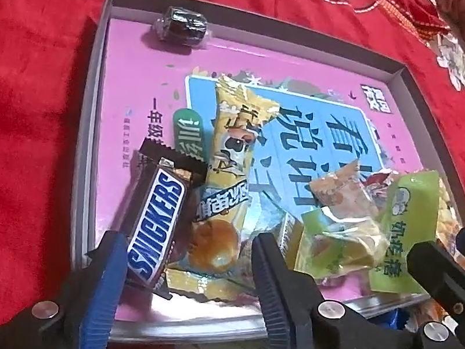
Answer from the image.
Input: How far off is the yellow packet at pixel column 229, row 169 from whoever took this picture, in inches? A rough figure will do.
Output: About 7 in.
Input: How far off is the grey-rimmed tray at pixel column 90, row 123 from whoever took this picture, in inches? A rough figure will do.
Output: About 7 in.
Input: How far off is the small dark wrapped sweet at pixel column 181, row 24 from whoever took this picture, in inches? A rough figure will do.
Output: About 10 in.
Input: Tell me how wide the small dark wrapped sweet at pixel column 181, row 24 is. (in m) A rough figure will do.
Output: About 0.04 m.
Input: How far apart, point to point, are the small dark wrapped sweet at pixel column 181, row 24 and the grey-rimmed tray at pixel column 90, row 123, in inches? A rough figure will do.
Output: About 4 in.
